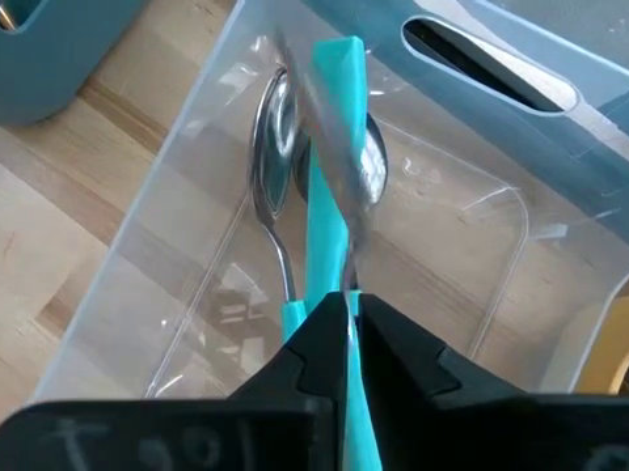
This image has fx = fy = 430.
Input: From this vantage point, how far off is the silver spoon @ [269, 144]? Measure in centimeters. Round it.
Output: approximately 15 cm
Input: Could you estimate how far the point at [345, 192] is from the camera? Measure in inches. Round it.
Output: approximately 6 in
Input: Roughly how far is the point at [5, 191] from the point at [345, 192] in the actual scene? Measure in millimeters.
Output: approximately 151 mm
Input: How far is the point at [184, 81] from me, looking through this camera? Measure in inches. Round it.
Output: approximately 7 in
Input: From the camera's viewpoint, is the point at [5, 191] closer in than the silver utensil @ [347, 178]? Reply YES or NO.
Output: NO
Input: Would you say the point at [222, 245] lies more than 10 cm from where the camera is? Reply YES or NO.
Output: YES
